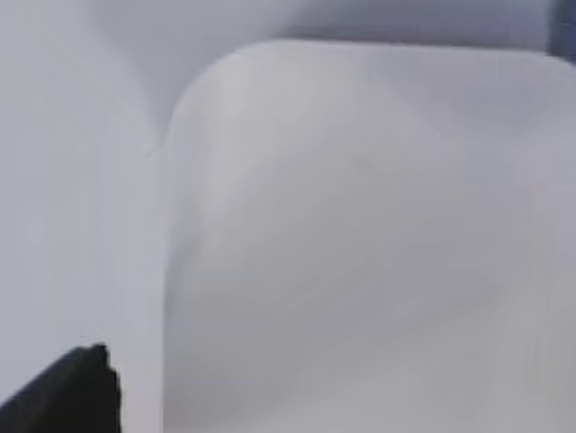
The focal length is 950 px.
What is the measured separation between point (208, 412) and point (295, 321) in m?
0.019

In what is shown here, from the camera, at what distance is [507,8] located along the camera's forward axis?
0.147 meters

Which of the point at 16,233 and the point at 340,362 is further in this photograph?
the point at 16,233

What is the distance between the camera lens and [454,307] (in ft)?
0.443

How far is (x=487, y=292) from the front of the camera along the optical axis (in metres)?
0.135

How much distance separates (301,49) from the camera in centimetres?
13.0

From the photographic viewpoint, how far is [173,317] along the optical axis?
139 millimetres

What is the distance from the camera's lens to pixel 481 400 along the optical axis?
0.139 metres

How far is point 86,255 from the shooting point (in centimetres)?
16.5

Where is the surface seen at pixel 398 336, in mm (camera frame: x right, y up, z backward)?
(16, -17, -137)

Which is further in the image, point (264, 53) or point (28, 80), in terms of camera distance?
point (28, 80)

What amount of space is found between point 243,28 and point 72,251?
4.8cm

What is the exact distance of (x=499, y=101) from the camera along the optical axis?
0.130 meters

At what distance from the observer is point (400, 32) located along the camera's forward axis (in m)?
0.150

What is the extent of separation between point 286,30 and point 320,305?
1.78 inches

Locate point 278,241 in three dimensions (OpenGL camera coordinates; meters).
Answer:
(-0.001, -0.004, -0.135)

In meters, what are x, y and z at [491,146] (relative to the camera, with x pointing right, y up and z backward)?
(0.028, 0.010, -0.131)

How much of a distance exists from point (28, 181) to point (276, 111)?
0.170ft

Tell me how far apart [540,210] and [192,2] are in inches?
2.48

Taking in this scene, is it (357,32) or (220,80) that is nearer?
(220,80)
